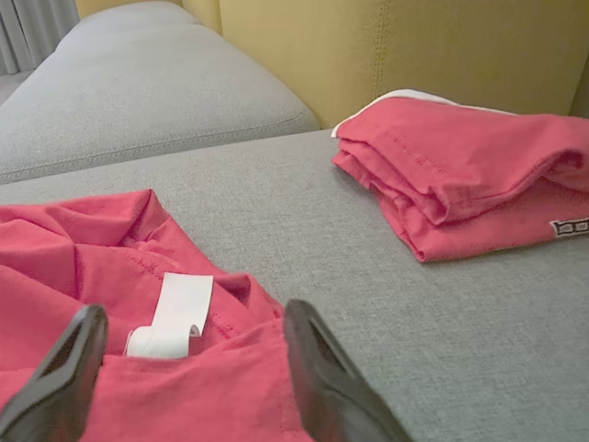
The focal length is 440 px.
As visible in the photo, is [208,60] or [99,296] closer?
[99,296]

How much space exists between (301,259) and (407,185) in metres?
0.080

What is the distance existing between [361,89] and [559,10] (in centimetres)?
22.9

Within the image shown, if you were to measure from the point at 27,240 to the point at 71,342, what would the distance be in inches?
5.95

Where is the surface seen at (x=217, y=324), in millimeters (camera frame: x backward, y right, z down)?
(-191, -34, 46)

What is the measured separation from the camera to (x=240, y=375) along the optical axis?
157 mm

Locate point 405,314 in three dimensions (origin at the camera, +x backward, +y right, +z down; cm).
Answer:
(-21.8, 5.1, 4.4)

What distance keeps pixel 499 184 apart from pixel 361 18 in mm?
388

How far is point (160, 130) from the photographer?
58.6cm

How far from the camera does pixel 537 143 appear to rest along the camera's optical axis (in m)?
0.276

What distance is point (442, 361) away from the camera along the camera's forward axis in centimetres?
19.6

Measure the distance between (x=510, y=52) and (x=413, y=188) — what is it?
0.420 metres

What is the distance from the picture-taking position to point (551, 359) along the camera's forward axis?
0.659 ft

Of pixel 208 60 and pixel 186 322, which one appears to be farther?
pixel 208 60

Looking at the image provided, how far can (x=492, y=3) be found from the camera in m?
0.576

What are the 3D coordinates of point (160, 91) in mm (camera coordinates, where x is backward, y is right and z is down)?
(-676, -204, -200)

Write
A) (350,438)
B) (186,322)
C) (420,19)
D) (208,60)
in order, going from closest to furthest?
1. (350,438)
2. (186,322)
3. (420,19)
4. (208,60)

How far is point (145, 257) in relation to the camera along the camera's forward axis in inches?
8.46

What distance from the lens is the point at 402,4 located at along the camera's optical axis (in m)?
0.557

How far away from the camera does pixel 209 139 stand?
594mm

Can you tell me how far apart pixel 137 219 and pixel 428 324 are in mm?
163

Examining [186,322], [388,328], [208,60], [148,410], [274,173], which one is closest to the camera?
[148,410]
